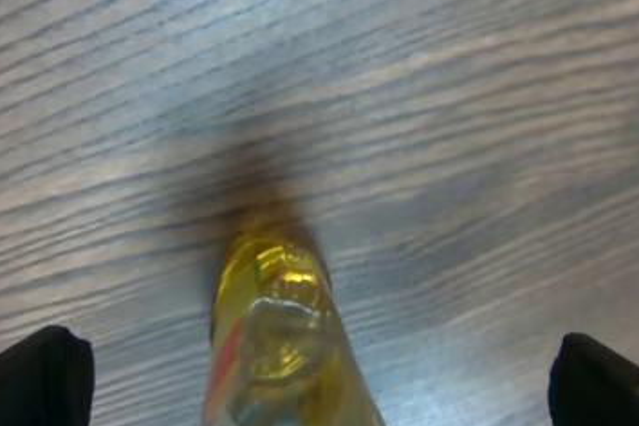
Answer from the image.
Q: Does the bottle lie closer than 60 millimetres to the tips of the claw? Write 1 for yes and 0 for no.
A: 1
